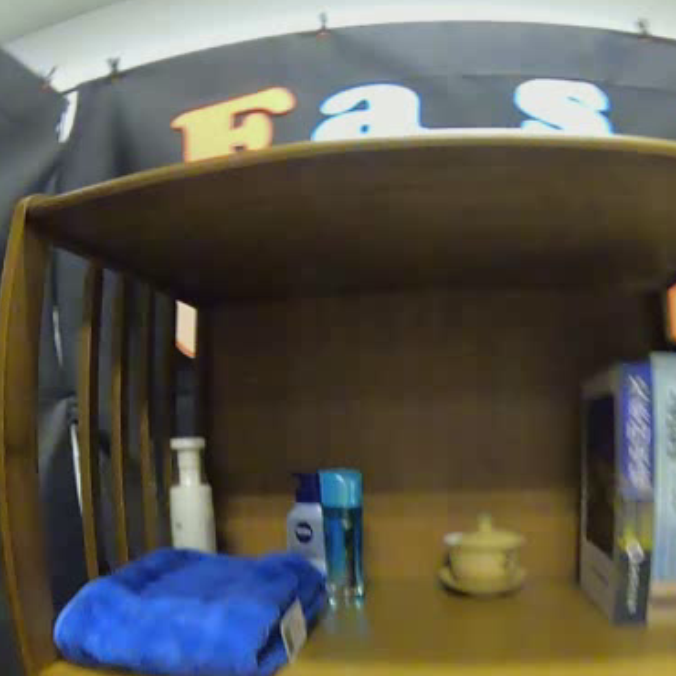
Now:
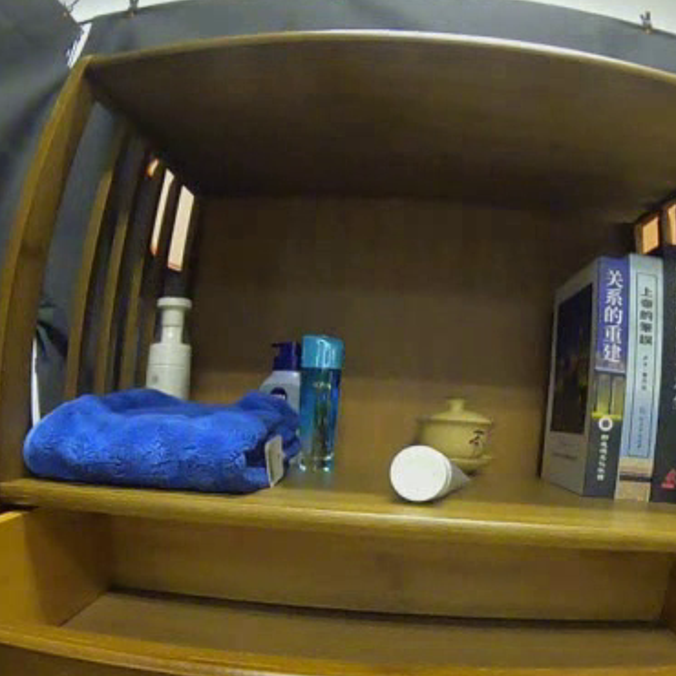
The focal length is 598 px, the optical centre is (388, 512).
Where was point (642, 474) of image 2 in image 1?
[675, 598]
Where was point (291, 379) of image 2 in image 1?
[314, 513]
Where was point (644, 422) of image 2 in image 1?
[675, 544]
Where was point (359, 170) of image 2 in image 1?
[357, 272]
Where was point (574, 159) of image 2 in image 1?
[584, 241]
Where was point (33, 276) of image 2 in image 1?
[24, 469]
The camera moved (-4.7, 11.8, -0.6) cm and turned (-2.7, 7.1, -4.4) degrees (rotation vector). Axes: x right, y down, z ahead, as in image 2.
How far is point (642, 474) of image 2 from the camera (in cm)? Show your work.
Match in image 1: (675, 598)
Lens distortion: too large to triangulate
Depth ≈ 51.2 cm
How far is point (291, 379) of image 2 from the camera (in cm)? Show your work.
Match in image 1: (314, 513)
Lens distortion: too large to triangulate
Depth ≈ 59.8 cm
